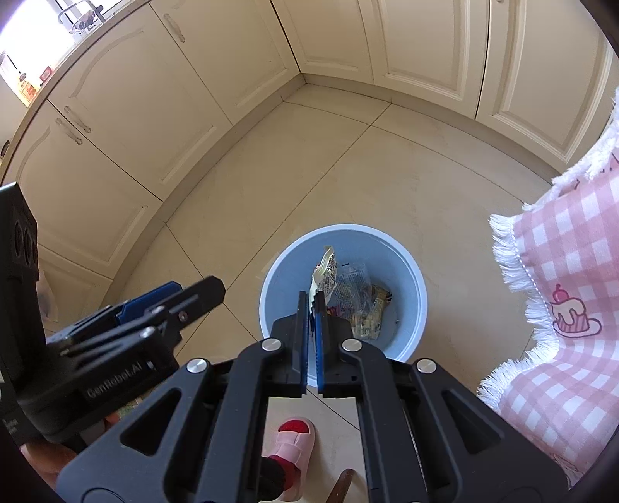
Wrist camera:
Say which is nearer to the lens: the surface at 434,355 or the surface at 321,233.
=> The surface at 321,233
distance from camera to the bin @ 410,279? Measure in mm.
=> 330 mm
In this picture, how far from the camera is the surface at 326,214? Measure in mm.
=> 695 mm
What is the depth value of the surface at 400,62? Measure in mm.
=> 605 mm
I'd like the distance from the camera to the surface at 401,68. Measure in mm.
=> 628 mm
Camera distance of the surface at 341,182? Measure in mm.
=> 728 mm
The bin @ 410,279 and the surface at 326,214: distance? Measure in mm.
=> 401 mm
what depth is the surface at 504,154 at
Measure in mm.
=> 595 mm
